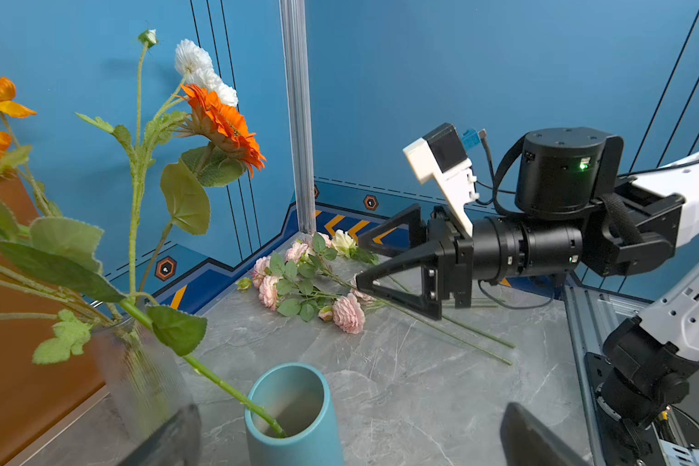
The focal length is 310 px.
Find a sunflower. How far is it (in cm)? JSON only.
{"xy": [215, 120], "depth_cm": 32.0}
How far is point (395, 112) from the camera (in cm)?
75.5
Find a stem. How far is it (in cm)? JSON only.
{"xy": [172, 223], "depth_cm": 35.5}
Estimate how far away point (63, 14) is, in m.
0.396
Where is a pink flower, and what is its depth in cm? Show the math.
Pixel: (349, 318)
Opposite edges: (339, 298), (357, 334)
Size in the image = √((357 − 339)² + (334 − 298)²) = 40 px
Real size ≈ 7.7 cm
Distance from the camera = focal length × real size / size in the image = 310 × 7.7 / 40 = 59.7 cm
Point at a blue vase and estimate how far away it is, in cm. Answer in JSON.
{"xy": [297, 465], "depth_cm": 24.5}
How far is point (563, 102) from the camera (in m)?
0.606
